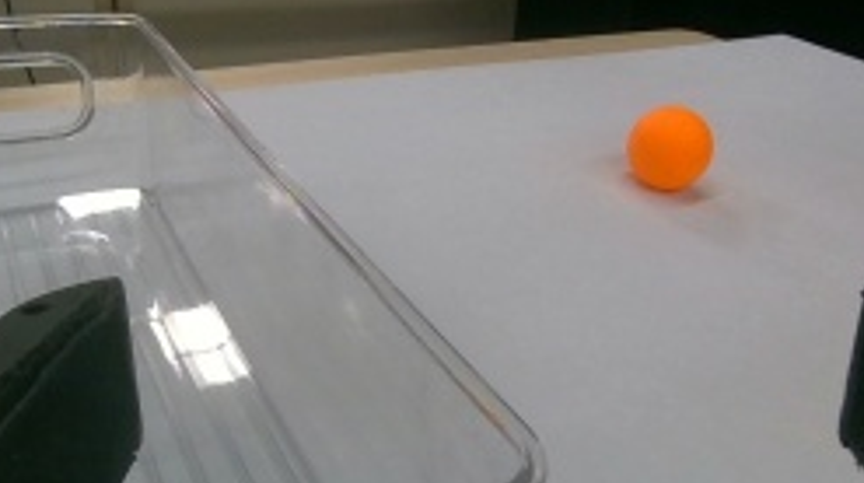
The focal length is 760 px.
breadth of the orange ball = 38 mm
